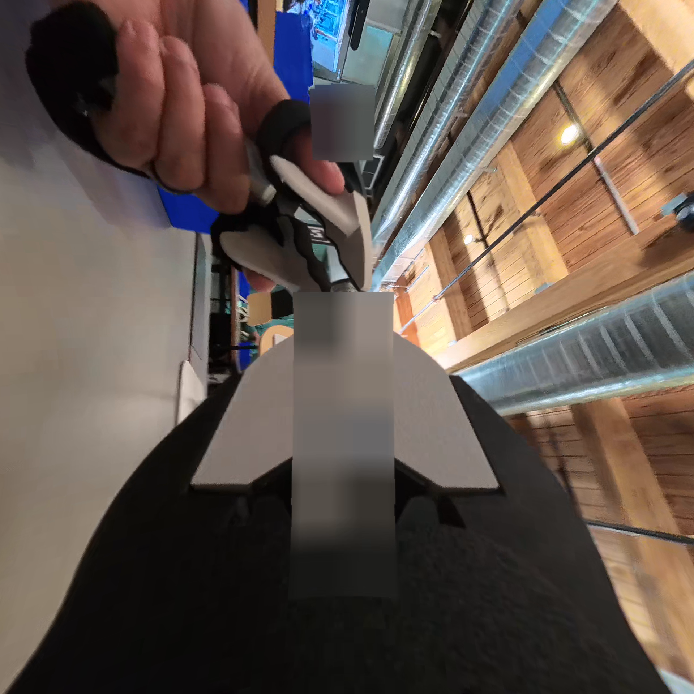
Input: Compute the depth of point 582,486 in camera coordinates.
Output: 251 centimetres
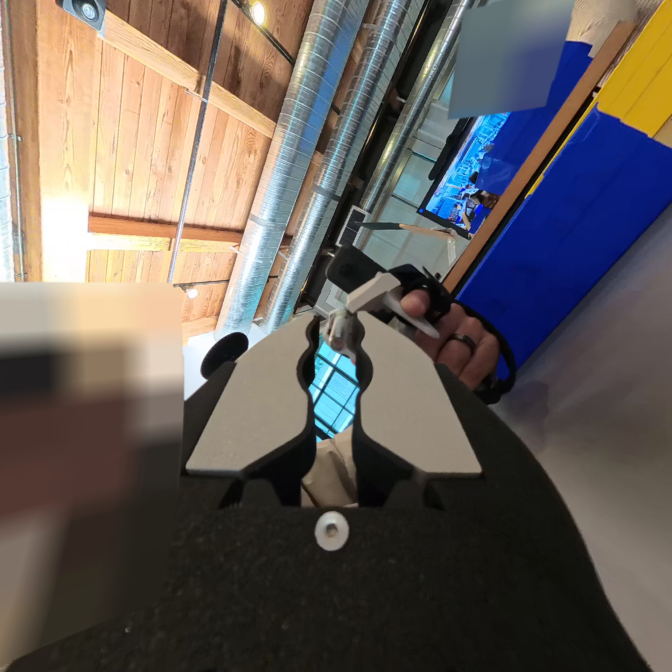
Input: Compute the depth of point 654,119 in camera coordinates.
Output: 42 centimetres
